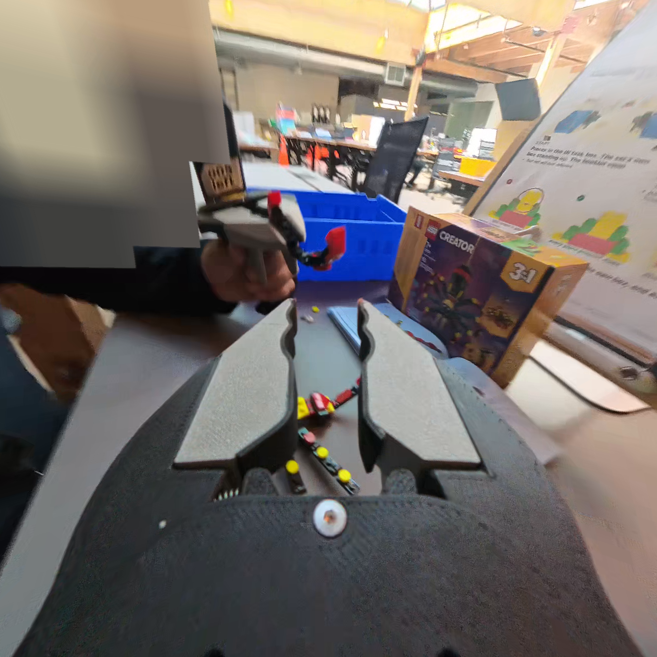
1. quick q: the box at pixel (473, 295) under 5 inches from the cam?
no
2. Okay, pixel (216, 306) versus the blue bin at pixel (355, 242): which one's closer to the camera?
pixel (216, 306)
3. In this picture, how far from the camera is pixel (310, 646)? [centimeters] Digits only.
3.7
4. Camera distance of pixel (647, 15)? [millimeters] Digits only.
298
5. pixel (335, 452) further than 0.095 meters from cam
yes
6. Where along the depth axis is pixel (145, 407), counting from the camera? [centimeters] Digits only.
24.2
